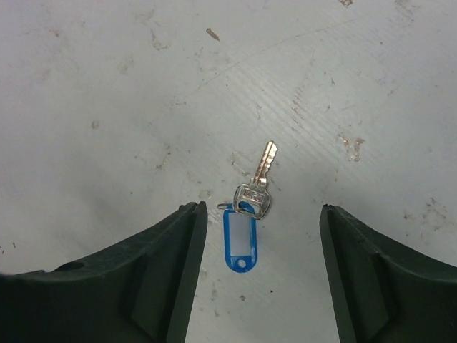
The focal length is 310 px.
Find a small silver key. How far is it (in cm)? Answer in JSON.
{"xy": [251, 192], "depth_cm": 21.4}
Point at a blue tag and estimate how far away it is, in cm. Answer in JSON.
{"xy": [240, 253], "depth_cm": 21.5}
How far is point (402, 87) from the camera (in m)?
0.199
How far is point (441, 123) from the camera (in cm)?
19.6
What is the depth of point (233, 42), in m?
0.215
